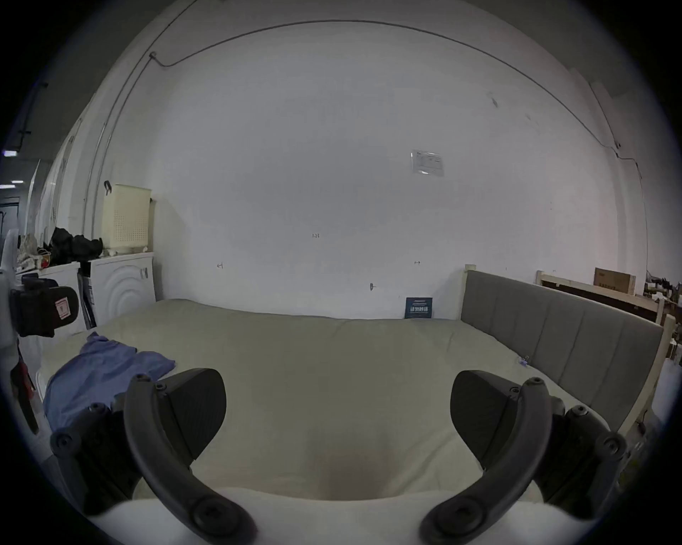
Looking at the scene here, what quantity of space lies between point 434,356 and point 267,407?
2.003 ft

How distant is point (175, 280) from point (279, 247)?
2.970ft

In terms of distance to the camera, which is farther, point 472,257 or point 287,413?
point 472,257

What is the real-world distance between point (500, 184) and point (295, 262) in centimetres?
154.3

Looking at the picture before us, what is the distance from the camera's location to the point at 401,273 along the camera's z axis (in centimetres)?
117.1

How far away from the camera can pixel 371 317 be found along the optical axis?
3.943ft

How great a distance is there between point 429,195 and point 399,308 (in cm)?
72.4

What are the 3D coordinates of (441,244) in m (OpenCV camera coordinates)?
(0.625, -0.173, 1.148)

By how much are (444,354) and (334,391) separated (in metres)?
0.469

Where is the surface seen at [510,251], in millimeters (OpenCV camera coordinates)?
(1248, -157, 1144)

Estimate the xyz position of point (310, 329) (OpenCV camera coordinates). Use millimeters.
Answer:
(-150, 277, 956)

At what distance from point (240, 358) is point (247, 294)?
0.637m

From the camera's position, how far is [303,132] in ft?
3.470

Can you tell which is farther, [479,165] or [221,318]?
[479,165]

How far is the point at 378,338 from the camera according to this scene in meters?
0.878

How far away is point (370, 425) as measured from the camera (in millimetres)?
383

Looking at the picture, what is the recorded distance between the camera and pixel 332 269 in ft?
3.835

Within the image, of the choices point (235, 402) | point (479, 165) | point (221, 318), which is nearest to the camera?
point (235, 402)

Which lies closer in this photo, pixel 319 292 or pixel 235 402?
pixel 235 402

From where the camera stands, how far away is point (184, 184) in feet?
3.602

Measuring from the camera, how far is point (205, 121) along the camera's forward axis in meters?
1.019

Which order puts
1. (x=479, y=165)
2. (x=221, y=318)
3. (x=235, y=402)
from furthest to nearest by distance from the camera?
(x=479, y=165), (x=221, y=318), (x=235, y=402)

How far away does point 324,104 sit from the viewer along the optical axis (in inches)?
40.43
